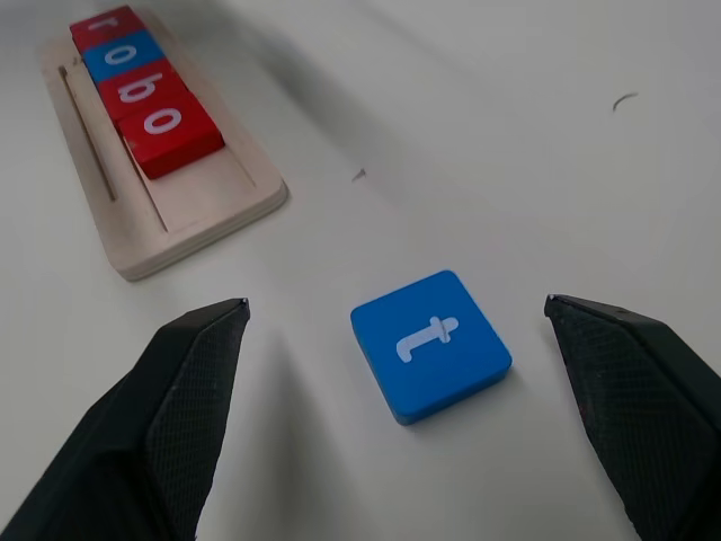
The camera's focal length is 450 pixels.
1. distance from camera to point (285, 109) in centimeters?
18.7
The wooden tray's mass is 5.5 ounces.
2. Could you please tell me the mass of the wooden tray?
5.5 ounces
3. From where this photo was taken, how far away is the wooden tray at (192, 220) in centimeters?
15.3
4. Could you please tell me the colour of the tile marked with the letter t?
The tile marked with the letter t is blue.
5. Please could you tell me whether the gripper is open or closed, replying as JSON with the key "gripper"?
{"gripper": "open"}
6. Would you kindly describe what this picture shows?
A blue tile with a white letter t lies on a white surface between two black gripper fingers, while a light wooden tray at the upper left holds red and blue tiles lettered r, o, b and o.
